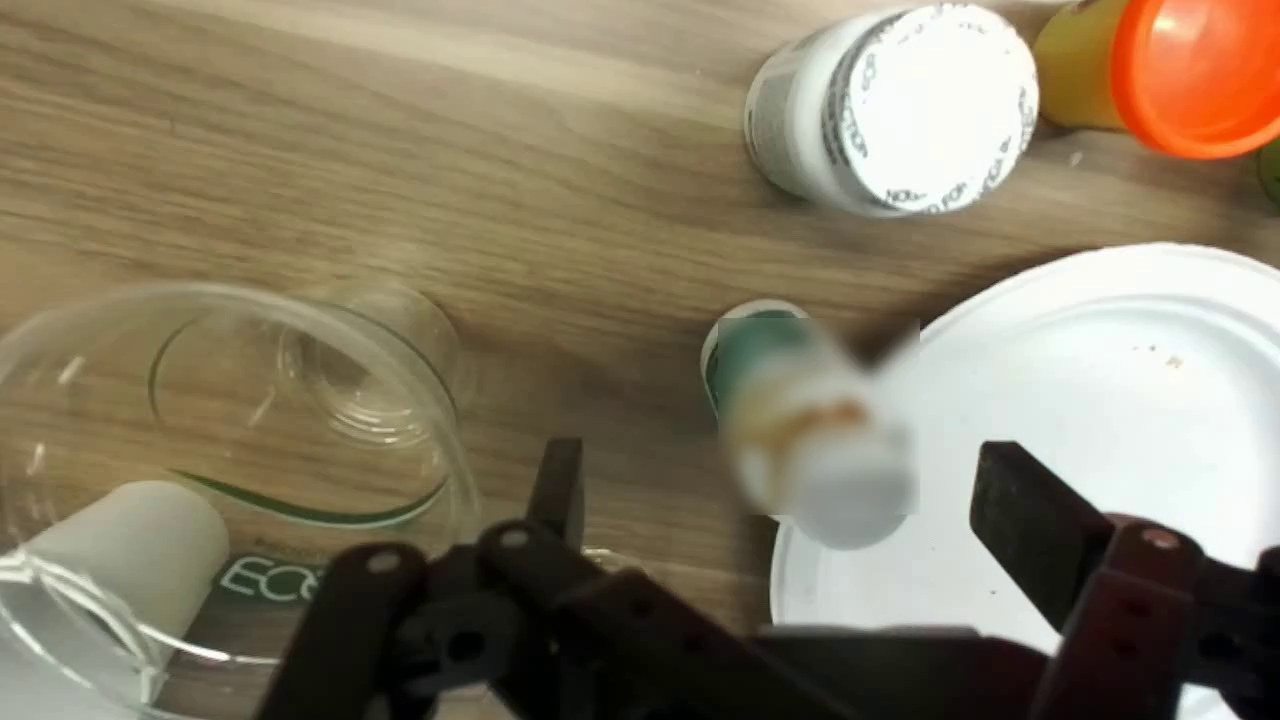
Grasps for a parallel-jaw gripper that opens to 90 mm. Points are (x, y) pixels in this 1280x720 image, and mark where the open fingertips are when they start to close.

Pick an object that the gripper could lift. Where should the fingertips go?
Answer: [[705, 489], [899, 367]]

